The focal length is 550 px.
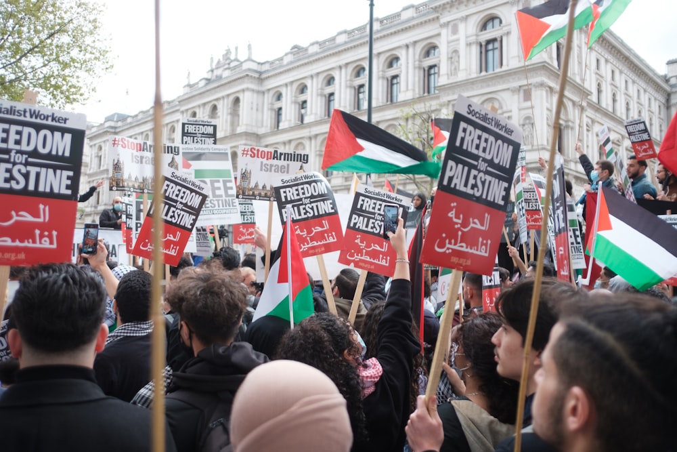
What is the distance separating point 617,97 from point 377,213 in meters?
38.0

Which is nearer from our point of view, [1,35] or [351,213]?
[351,213]

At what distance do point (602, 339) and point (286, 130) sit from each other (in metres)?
43.5

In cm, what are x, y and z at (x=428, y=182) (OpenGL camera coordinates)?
(522, 252, -3192)

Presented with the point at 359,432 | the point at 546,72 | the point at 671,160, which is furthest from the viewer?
the point at 546,72

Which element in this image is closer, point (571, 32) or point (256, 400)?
point (256, 400)

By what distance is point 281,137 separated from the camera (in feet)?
145

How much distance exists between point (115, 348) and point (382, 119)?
3545 cm

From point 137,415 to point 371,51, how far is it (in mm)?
15053

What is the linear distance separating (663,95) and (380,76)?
23813mm

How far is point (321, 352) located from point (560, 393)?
1.17 m

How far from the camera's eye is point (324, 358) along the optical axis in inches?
88.6

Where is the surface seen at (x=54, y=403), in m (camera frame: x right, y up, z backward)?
(-0.78, -0.49, -1.51)

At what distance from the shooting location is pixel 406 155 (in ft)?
14.3

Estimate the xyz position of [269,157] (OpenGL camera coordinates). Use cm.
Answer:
(-77, 76, -607)

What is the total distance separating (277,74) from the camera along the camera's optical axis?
4491cm

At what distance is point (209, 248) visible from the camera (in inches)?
346

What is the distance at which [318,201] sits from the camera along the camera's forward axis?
4680mm

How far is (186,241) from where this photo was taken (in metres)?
4.85

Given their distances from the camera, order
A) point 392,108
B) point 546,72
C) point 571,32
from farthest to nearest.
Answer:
point 392,108 → point 546,72 → point 571,32

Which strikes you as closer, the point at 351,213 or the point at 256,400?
the point at 256,400

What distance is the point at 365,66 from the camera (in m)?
38.8

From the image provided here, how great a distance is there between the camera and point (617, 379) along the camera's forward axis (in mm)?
1175
